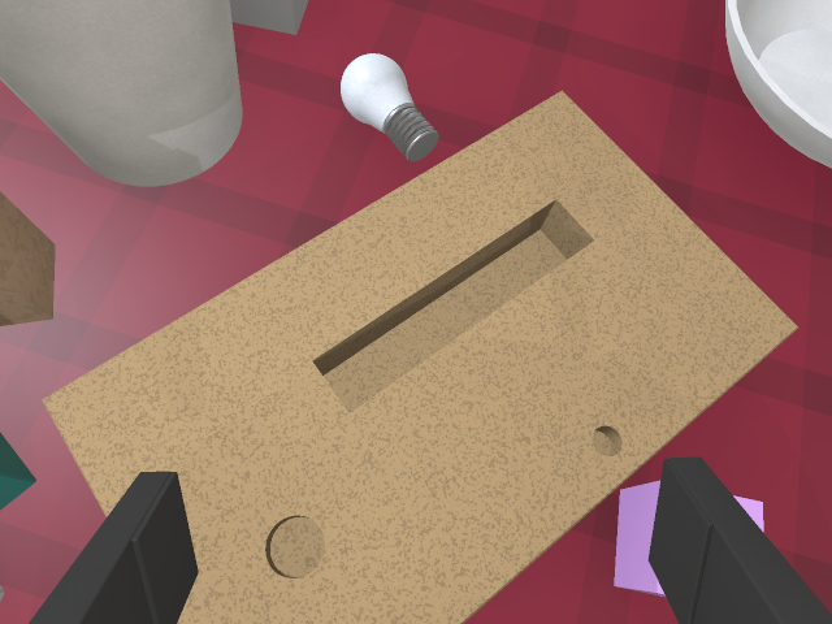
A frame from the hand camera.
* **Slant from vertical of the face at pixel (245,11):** 0°
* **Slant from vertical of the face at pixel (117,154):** 7°
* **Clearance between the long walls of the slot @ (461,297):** 0.017 m
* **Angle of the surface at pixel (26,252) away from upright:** 0°
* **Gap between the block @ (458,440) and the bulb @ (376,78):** 0.016 m
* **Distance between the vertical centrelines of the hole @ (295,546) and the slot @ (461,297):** 0.075 m
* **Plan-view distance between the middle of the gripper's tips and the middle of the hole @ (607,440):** 0.054 m
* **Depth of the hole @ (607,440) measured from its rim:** 0.007 m
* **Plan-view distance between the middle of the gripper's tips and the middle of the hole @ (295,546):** 0.027 m
